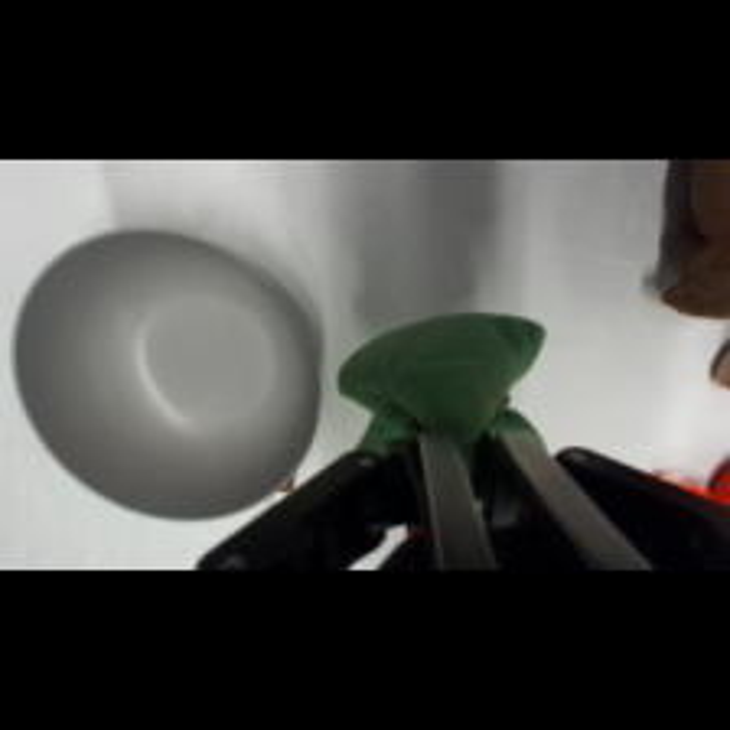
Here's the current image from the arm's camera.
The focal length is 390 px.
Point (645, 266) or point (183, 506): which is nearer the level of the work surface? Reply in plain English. Of point (645, 266) and point (183, 506), point (645, 266) is lower.
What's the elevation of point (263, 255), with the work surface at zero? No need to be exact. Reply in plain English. Measured up from the work surface, point (263, 255) is at 0 cm.
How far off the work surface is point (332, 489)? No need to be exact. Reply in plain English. Point (332, 489) is 18 cm above the work surface.
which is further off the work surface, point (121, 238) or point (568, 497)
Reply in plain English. The one that's higher is point (568, 497).
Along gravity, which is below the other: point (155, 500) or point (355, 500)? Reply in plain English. Of point (155, 500) and point (355, 500), point (155, 500) is lower.
